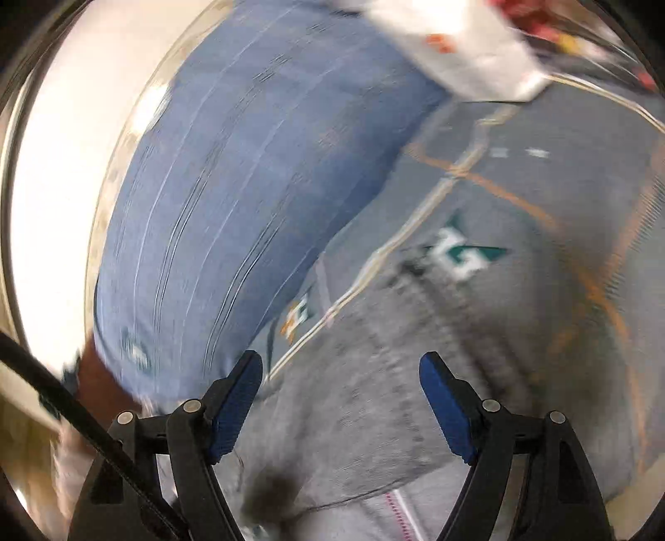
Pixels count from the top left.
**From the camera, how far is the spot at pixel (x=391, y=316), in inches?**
About 9.1 in.

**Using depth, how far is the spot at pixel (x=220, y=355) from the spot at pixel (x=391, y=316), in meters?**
Roughly 0.454 m in a straight line.

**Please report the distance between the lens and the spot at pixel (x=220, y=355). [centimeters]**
52.7 cm.

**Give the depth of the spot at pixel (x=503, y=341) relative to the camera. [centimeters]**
About 14.8 cm from the camera.

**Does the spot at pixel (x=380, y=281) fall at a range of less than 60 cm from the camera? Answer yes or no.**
Yes.

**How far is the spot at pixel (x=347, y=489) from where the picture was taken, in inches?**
The depth is 7.4 in.

